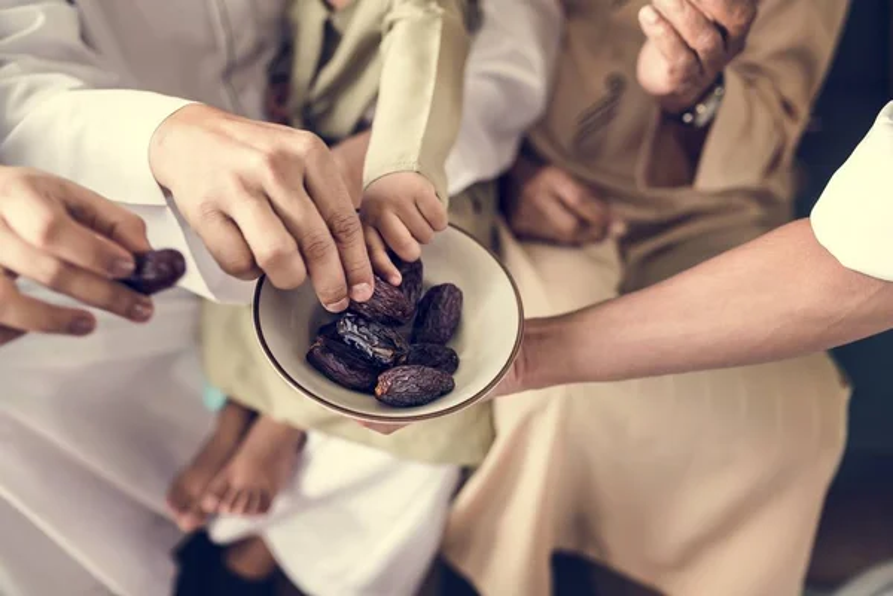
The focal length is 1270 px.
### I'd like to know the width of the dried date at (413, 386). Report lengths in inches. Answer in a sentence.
Side to side, the width of the dried date at (413, 386) is about 0.9 inches.

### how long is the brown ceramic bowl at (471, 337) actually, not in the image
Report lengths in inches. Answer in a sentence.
Physically, the brown ceramic bowl at (471, 337) is about 6.2 inches in length.

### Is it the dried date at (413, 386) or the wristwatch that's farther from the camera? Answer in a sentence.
In this photo, of the dried date at (413, 386) and the wristwatch, the more distant one is the wristwatch.

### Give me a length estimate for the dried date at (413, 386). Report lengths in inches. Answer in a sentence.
In the real world, the longest dimension of the dried date at (413, 386) is about 1.8 inches.

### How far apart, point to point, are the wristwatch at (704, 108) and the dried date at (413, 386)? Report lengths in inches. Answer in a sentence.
The vector from the wristwatch at (704, 108) to the dried date at (413, 386) has a length of 12.3 inches.

